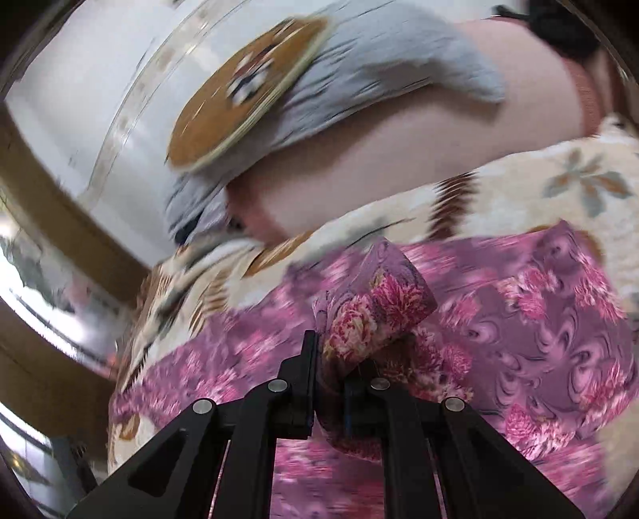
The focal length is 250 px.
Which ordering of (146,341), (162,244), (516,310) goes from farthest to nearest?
(162,244), (146,341), (516,310)

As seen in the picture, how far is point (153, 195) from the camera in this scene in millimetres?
864

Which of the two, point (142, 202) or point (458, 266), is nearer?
point (458, 266)

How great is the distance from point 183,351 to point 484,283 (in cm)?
44.5

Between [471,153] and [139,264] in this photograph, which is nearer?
[471,153]

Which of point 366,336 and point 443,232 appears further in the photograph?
point 443,232

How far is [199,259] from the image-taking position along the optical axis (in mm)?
492

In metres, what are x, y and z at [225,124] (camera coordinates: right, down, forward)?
(-0.120, -0.179, 0.241)

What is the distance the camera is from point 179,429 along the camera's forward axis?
52mm

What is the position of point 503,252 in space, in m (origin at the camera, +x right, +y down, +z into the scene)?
(0.158, -0.018, 0.174)

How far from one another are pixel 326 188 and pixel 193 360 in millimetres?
346

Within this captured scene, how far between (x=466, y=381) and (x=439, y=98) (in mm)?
321

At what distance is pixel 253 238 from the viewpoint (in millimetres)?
489

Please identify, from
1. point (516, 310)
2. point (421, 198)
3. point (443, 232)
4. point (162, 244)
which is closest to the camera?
point (516, 310)

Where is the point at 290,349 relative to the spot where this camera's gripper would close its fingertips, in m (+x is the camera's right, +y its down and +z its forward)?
(-0.038, 0.049, 0.134)

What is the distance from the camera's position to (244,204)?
42.5 centimetres

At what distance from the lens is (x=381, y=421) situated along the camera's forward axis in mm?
65

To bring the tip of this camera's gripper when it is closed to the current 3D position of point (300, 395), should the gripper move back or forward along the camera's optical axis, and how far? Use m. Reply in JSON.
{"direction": "back", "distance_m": 0.055}

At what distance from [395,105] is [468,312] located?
264 millimetres

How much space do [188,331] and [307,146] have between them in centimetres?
38.1

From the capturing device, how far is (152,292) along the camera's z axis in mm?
623

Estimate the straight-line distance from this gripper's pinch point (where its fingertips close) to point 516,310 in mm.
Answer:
146

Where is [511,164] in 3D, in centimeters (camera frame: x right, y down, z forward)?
(26.5, -15.3, 24.8)

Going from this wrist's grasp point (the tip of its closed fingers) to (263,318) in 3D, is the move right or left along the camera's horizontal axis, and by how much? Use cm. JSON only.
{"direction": "left", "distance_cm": 7.8}

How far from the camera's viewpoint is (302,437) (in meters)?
0.065

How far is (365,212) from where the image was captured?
14.08 inches

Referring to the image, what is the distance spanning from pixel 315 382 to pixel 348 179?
320 mm
